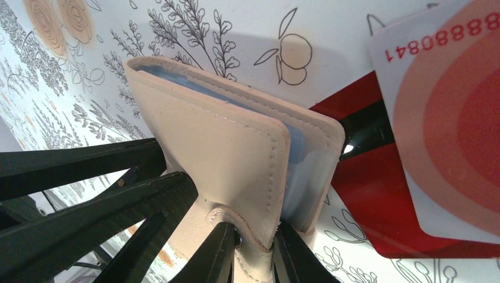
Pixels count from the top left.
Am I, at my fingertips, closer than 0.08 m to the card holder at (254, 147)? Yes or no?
Yes.
